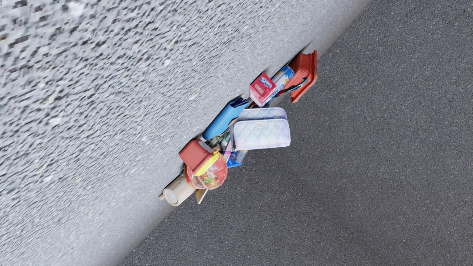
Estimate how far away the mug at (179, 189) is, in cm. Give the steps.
Opposite edges: (159, 199), (184, 178)
Real size: about 12.2 cm
Apparent size = sqrt((184 - 159)^2 + (199 - 178)^2) = 33 px
Focal length: about 340 px
Depth = focal length * real size / apparent size = 340 * 12.2 / 33 = 125.7 cm
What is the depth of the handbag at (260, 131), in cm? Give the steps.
Opposite edges: (229, 129), (289, 129)
Real size: about 19.7 cm
Apparent size = 289 - 229 = 60 px
Depth = focal length * real size / apparent size = 340 * 19.7 / 60 = 111.6 cm
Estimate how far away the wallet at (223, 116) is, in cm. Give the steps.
Opposite edges: (243, 98), (206, 140)
Real size: about 15.6 cm
Apparent size = sqrt((243 - 206)^2 + (140 - 98)^2) = 56 px
Depth = focal length * real size / apparent size = 340 * 15.6 / 56 = 94.7 cm
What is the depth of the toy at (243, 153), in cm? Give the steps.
Opposite edges: (269, 100), (238, 163)
Real size: about 28.2 cm
Apparent size = sqrt((269 - 238)^2 + (163 - 100)^2) = 70 px
Depth = focal length * real size / apparent size = 340 * 28.2 / 70 = 137.0 cm
